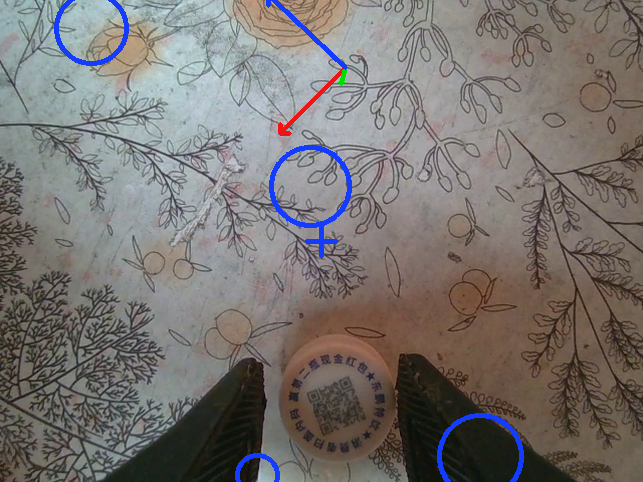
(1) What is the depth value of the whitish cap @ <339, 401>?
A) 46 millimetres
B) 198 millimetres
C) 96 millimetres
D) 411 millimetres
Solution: C)
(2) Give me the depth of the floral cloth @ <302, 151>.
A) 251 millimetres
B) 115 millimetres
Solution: B)
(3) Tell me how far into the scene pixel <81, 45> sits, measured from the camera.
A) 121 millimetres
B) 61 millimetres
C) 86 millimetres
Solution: A)
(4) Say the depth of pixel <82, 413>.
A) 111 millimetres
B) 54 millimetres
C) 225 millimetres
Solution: A)
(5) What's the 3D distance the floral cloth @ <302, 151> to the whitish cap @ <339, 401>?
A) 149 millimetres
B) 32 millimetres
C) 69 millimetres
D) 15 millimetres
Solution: C)
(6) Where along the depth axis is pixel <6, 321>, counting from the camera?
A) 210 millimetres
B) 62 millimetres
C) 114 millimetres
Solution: C)
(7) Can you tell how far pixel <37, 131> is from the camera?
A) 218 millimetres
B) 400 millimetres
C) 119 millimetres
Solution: C)
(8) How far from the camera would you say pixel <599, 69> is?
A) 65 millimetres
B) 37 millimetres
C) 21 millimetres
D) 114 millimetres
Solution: D)
